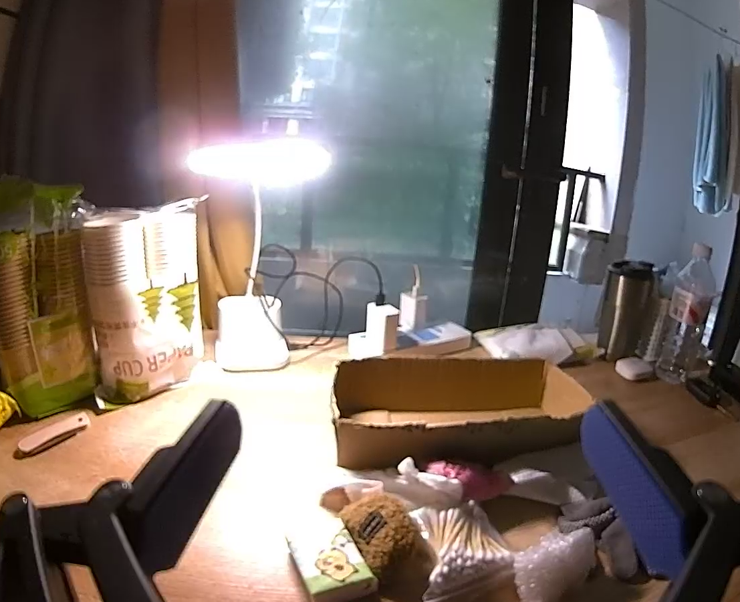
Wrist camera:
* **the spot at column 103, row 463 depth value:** 0.321 m
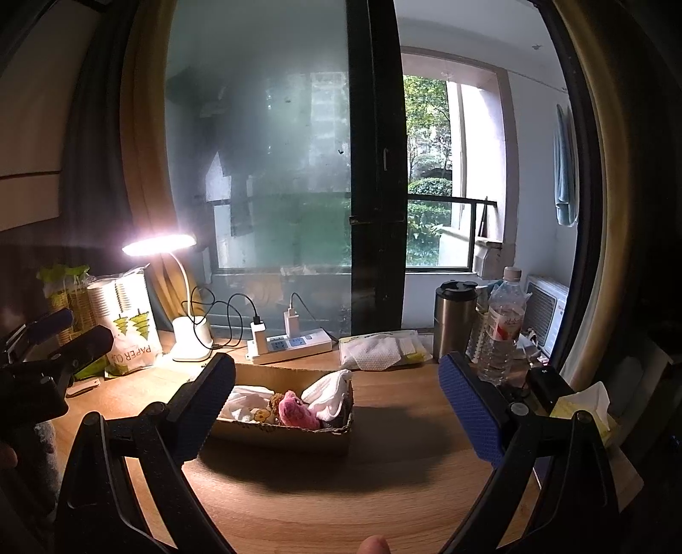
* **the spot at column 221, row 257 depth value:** 0.691 m
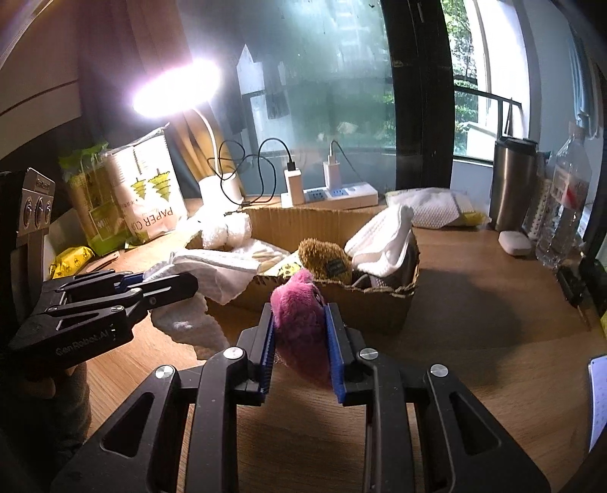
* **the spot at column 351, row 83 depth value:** 0.447 m
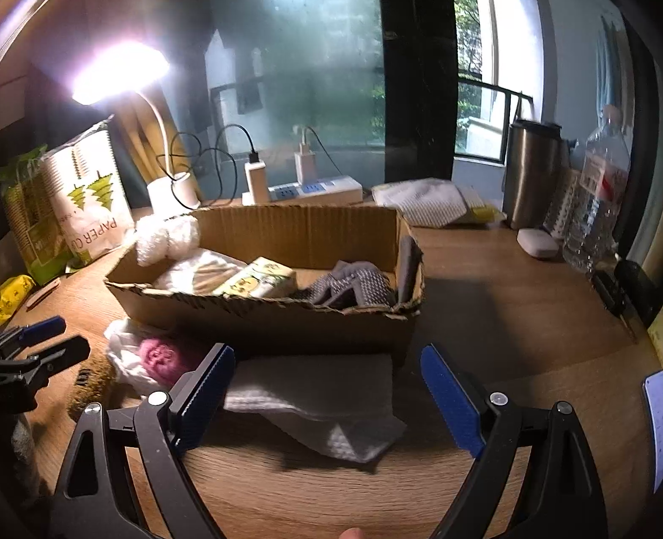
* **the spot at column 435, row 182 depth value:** 0.364 m
